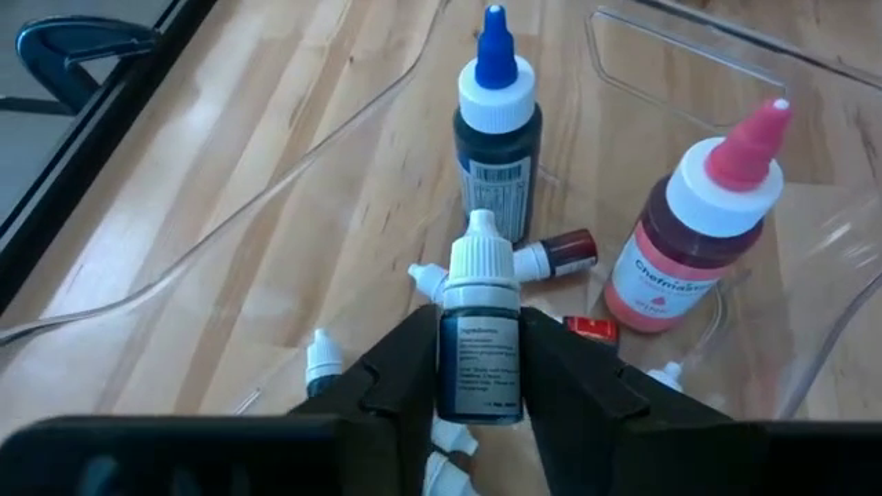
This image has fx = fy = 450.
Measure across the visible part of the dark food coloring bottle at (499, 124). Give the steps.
Physical size ~ 3.3 cm
Opposite edges: (454, 124), (540, 124)
Apparent size = 540 - 454 = 86 px
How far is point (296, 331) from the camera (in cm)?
22.5
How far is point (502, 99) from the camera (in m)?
0.153
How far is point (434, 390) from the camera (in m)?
0.091
